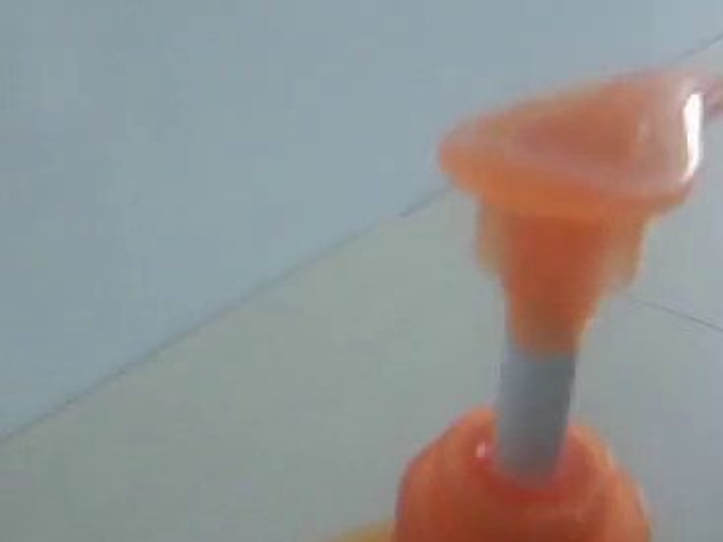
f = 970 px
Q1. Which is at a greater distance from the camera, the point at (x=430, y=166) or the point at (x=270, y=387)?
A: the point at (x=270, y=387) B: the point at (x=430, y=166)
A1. B: the point at (x=430, y=166)

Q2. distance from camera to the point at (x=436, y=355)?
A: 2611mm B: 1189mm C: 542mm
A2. C: 542mm

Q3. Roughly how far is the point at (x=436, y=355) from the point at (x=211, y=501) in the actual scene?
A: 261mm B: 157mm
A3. B: 157mm

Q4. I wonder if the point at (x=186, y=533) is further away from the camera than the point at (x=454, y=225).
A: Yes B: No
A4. B: No

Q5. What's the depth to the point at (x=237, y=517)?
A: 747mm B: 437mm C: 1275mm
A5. B: 437mm

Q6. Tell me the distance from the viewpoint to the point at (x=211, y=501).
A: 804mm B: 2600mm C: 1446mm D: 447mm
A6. D: 447mm

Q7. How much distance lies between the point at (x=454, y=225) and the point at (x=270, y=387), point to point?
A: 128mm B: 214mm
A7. B: 214mm

